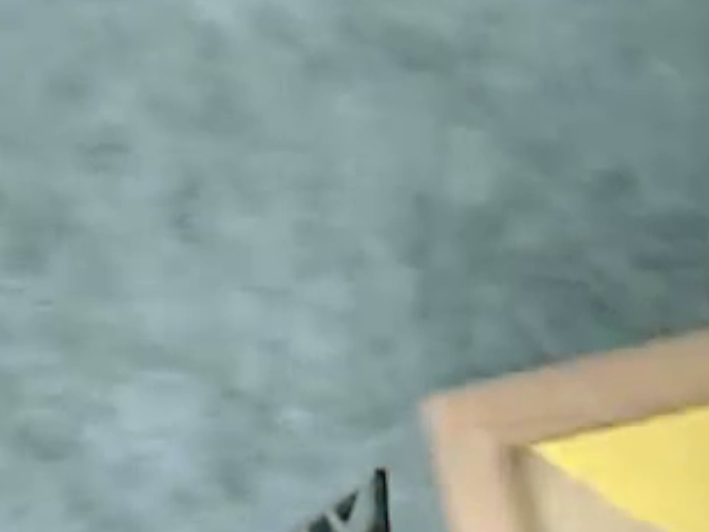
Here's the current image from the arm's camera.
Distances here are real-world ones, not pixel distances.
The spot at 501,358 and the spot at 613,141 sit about 3.9 centimetres from each other.
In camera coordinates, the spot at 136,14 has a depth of 17.1 centimetres.
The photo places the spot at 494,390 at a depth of 15.7 centimetres.
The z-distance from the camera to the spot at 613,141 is 16.1 centimetres.
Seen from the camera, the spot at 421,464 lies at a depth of 16.6 centimetres.
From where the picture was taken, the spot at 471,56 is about 16.4 centimetres away.
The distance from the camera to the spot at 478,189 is 16.4 centimetres.
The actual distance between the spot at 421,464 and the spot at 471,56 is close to 6.5 centimetres.
